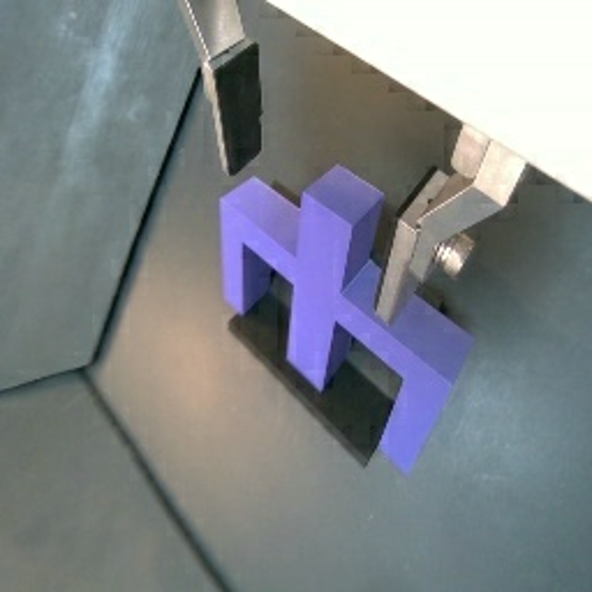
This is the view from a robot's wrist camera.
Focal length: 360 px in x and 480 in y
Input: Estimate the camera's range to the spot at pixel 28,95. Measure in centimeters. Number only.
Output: 31
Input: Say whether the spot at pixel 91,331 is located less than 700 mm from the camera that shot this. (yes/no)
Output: yes
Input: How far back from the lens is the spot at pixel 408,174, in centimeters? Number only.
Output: 25
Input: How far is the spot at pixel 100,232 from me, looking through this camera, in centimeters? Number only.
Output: 34
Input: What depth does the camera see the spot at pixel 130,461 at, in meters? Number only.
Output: 0.34
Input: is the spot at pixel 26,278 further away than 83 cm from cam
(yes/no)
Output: no
